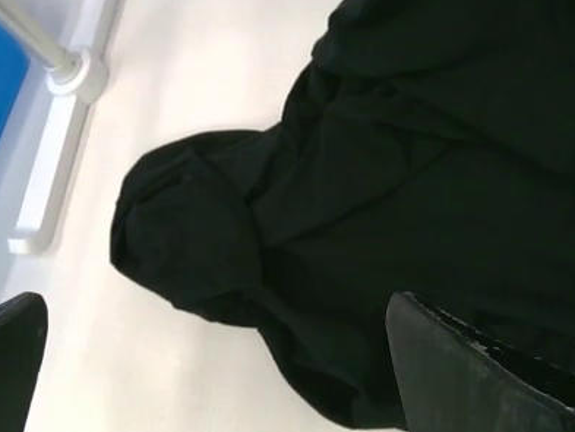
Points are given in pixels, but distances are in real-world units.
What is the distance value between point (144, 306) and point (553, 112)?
313 mm

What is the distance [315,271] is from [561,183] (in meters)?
0.15

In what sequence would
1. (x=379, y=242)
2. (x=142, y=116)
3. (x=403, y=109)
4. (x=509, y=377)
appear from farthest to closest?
(x=142, y=116)
(x=379, y=242)
(x=403, y=109)
(x=509, y=377)

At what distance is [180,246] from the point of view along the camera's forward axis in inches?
15.84

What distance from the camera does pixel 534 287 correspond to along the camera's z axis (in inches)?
13.36

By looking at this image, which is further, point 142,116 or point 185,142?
point 142,116

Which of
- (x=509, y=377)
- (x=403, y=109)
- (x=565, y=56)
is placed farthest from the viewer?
(x=403, y=109)

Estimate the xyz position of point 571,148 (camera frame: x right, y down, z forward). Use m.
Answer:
(0.144, -0.034, 0.307)

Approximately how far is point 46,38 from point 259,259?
29.5 cm

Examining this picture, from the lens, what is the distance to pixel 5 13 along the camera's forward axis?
0.46m

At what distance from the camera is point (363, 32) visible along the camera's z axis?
13.49 inches

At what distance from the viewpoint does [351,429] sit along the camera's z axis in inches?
13.24

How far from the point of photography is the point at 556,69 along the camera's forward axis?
0.29 m

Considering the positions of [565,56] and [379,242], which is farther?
[379,242]

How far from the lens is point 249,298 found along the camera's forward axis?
15.35 inches

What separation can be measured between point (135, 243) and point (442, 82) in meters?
0.24

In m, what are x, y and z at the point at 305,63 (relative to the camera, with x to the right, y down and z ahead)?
(0.014, -0.127, 0.483)

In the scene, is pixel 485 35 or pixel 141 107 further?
pixel 141 107

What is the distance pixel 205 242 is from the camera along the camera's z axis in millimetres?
399

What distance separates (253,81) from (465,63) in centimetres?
21.9

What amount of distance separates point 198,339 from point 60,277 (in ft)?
0.50

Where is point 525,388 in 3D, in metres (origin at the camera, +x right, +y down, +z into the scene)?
(0.036, 0.026, 0.090)

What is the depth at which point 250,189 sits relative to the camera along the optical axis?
406 millimetres
